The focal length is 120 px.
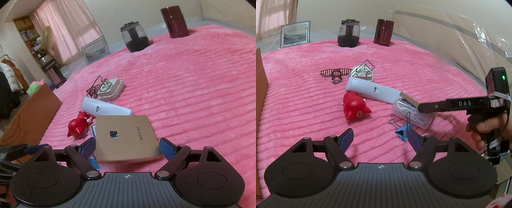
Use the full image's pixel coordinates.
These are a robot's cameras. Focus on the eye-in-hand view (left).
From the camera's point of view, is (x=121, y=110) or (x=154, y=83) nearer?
(x=121, y=110)

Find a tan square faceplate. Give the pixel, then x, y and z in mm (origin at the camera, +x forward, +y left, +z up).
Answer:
(126, 137), at (141, 0, -33)

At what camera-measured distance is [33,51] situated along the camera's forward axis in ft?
5.249

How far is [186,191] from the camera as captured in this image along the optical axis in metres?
0.041

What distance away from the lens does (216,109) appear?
0.160 metres

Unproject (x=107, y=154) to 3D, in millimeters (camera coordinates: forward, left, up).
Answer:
(119, 20, -46)

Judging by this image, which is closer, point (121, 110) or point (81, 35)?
point (121, 110)

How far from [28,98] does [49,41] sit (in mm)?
1024

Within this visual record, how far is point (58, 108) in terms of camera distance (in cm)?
47.7

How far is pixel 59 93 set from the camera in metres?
0.664

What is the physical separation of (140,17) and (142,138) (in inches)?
53.99

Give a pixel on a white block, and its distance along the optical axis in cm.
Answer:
(112,90), 29.4 cm

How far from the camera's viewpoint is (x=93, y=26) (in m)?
1.707

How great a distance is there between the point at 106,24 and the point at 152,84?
1.252 metres

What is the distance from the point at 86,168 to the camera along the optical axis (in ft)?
0.204

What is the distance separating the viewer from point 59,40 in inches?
72.43

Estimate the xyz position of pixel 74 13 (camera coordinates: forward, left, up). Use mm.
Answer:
(1487, 953, 1769)

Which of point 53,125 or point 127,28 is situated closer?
point 53,125

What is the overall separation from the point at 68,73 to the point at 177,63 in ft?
3.650
